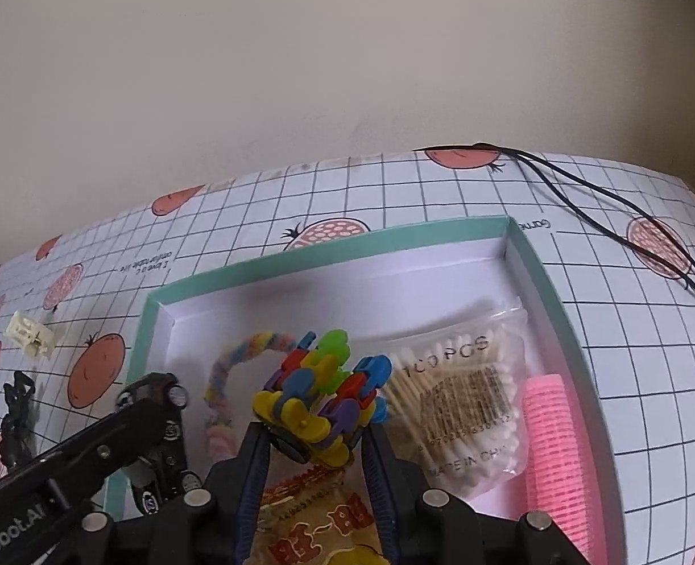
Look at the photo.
Along the camera's viewing axis, the swab bag at pixel (464, 394) is 11.7 cm out.
Along the camera's viewing axis, the box at pixel (555, 303) is 14.3 cm out.
Along the camera's viewing axis, the multicoloured block toy at pixel (322, 394) is 10.6 cm out.
Along the camera's viewing axis, the spot at pixel (28, 282) is 35.9 cm out.
Along the camera's viewing axis, the roller at pixel (553, 451) is 10.6 cm out.
Along the camera's viewing axis, the spot at pixel (438, 366) is 13.3 cm out.
Between the multicoloured block toy at pixel (322, 394) and the box at pixel (555, 303), the distance is 11.5 cm.
